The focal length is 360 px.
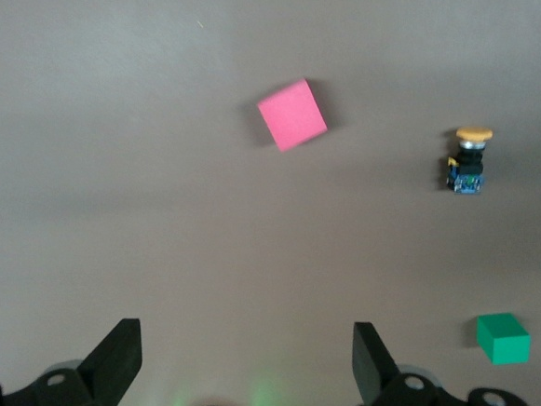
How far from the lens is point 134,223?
529 mm

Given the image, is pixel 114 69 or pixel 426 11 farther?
pixel 114 69

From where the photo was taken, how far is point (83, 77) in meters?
0.46

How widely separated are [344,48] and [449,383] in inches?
22.24

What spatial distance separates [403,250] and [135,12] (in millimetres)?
468

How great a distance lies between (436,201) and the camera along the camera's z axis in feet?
1.61

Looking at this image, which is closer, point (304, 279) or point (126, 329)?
point (126, 329)

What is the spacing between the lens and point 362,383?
134 millimetres

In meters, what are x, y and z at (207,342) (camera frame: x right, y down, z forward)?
(-0.107, 0.234, 0.604)

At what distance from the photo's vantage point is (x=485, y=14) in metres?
0.41

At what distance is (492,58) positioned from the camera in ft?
1.38

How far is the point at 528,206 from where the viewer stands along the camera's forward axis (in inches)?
19.10

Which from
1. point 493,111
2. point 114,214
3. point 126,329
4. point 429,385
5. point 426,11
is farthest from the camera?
point 114,214

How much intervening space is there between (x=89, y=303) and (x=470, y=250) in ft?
1.96

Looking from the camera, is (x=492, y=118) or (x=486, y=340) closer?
(x=492, y=118)

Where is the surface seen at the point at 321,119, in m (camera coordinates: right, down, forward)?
(0.057, -0.093, 0.402)

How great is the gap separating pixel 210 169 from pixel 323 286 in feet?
0.80

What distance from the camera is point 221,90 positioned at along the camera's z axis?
453 millimetres

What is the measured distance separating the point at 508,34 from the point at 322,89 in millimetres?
218

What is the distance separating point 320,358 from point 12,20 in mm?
648

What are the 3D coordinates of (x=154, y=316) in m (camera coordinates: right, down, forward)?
(-0.191, 0.186, 0.590)

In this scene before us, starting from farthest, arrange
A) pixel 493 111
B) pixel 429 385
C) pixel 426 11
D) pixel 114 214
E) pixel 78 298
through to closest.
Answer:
pixel 78 298
pixel 114 214
pixel 493 111
pixel 426 11
pixel 429 385

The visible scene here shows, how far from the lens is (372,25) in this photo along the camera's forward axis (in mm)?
416
